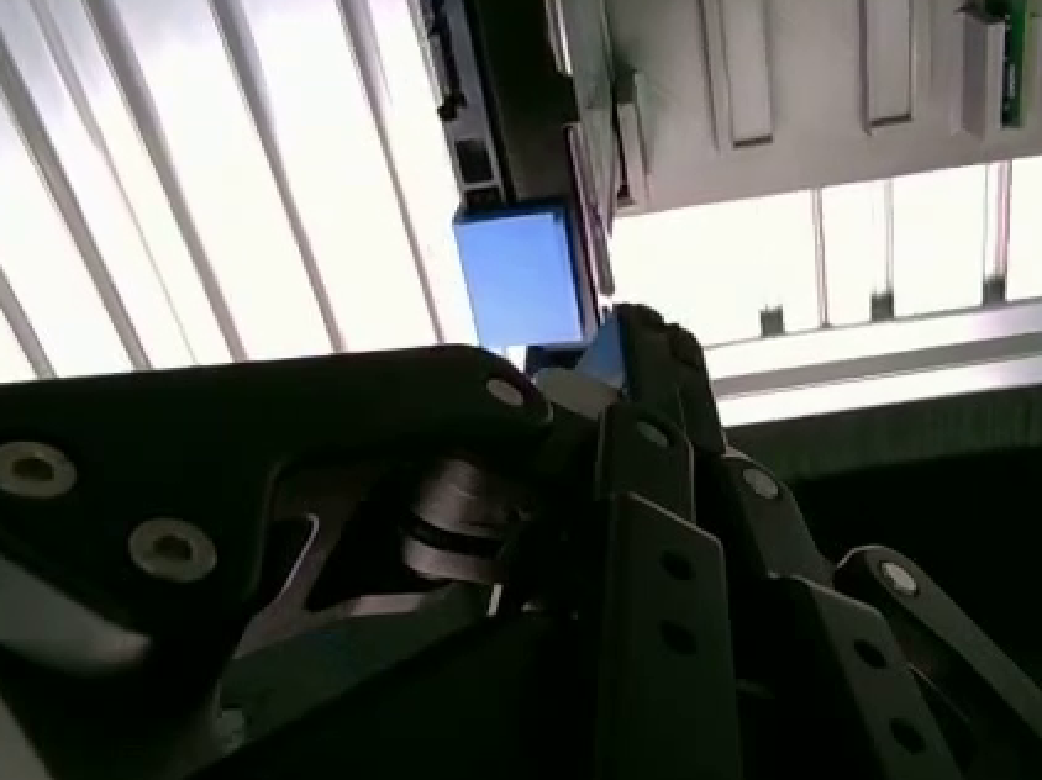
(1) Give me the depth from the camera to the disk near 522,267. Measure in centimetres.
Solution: 18.0
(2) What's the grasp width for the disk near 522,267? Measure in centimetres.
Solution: 2.1
